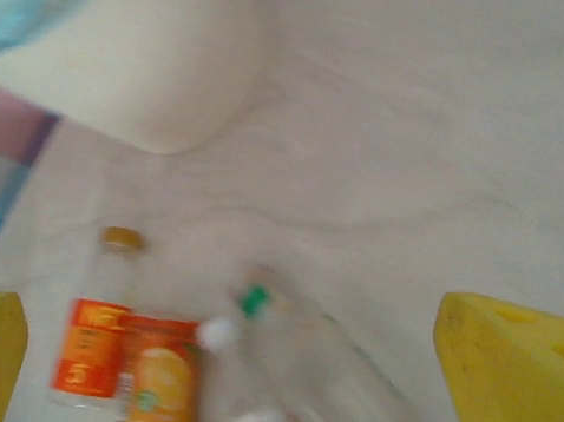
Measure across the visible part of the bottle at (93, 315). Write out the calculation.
Physical size: about 4.8 cm
Edge pixels: (70, 311), (123, 321)
Size in the image = sqrt((123 - 70)^2 + (321 - 311)^2) = 54 px
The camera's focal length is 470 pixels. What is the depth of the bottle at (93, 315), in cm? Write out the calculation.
Depth = focal length * physical size / size in the image = 470 * 4.8 / 54 = 41.8 cm
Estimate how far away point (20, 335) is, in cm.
9.2
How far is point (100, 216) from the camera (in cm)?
52.8
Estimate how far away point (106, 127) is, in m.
0.427
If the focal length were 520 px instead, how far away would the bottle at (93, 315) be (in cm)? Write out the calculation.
Depth = focal length * physical size / size in the image = 520 * 4.8 / 54 = 46.2 cm
